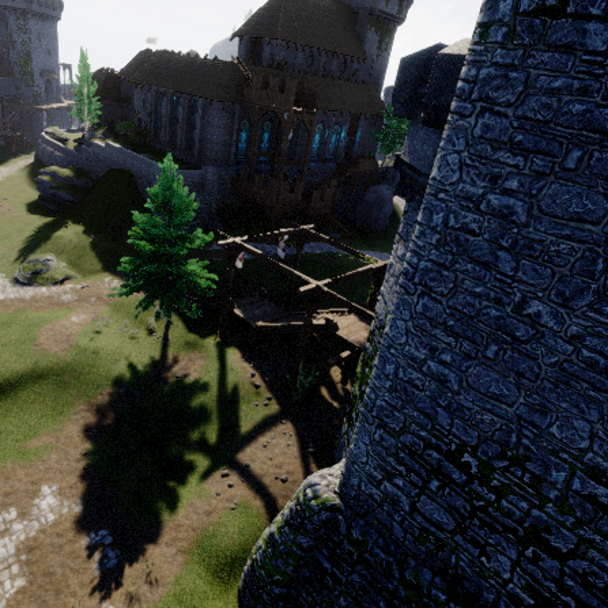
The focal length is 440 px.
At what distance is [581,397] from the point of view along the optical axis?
316 inches

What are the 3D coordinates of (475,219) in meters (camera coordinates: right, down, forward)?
(3.10, -1.60, 8.32)

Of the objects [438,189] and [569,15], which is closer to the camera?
[569,15]

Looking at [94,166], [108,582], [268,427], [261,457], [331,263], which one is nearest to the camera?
[108,582]

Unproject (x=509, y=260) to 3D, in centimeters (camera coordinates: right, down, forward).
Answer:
(358, -82, 815)

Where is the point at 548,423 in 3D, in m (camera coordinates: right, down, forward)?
(4.26, 2.06, 8.48)

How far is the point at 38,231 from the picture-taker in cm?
3778

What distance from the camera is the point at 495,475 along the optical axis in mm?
9413

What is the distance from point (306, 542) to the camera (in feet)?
42.0

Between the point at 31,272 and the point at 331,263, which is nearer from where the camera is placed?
the point at 31,272

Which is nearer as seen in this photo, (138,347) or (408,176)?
(408,176)

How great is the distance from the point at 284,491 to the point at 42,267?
25.0 m

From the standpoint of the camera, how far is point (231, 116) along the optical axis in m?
38.0

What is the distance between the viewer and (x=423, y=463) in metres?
10.5

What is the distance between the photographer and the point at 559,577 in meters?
9.11

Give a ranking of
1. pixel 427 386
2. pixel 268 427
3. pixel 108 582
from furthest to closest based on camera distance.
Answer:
pixel 268 427
pixel 108 582
pixel 427 386

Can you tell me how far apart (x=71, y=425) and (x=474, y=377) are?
1834 cm

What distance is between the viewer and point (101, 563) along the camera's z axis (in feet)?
48.8

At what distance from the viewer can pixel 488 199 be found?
26.5 ft

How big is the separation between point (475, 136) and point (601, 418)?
5148 millimetres

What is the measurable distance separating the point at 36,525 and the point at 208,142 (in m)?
32.4

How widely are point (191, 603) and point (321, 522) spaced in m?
5.84

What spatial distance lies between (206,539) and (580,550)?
12152mm
